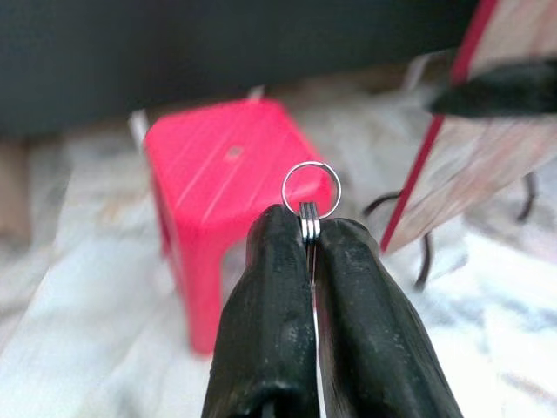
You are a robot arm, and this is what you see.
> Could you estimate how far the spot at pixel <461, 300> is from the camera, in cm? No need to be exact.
about 96 centimeters
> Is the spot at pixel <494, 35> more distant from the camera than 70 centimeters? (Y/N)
N
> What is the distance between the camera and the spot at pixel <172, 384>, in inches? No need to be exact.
about 31 inches
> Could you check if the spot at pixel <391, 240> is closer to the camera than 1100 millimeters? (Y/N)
Y
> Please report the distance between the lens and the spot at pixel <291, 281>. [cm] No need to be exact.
about 6 centimeters
